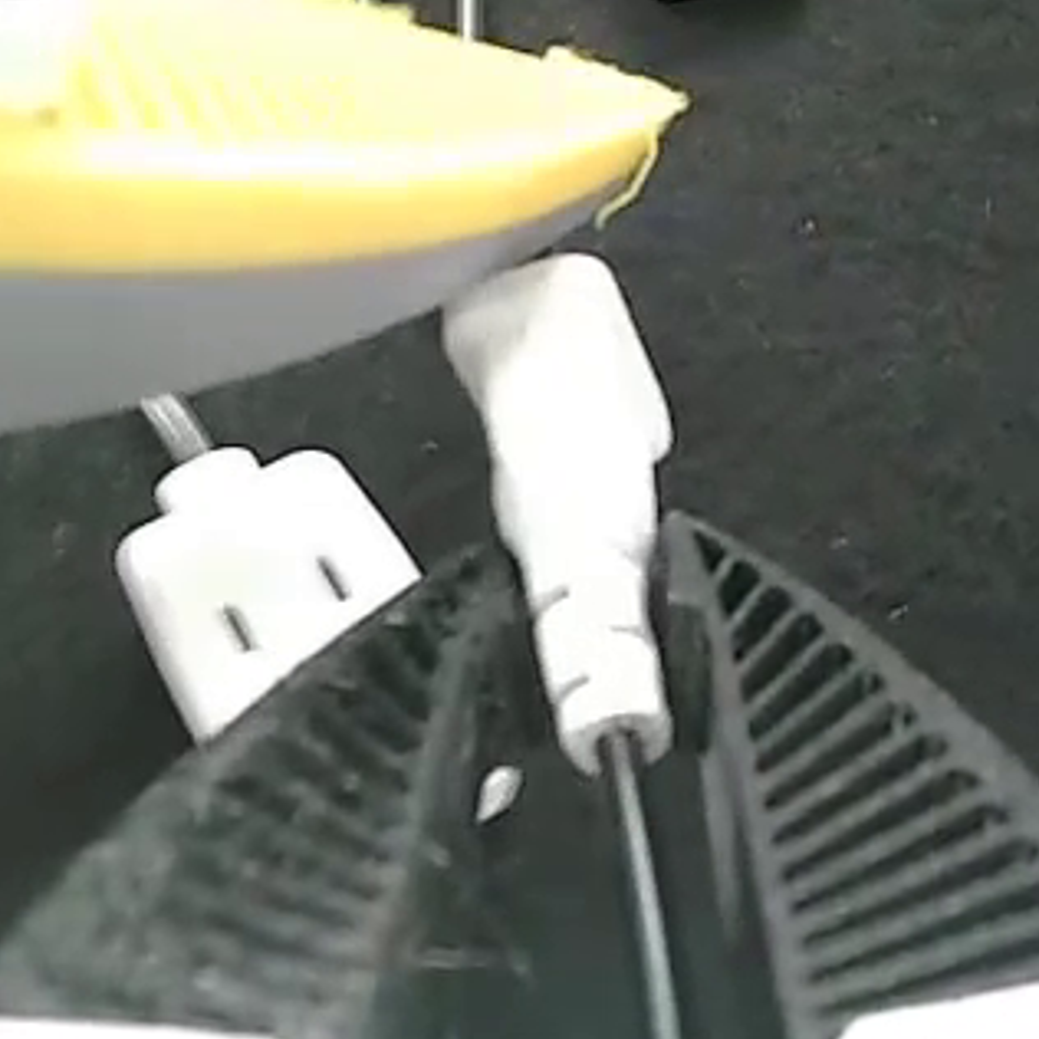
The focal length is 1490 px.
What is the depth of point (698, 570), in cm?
12.1
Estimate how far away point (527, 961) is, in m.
0.181
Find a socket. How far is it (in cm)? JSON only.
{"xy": [258, 577], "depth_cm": 17.8}
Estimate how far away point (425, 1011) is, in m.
0.090
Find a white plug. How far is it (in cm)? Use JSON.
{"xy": [567, 465], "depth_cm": 12.4}
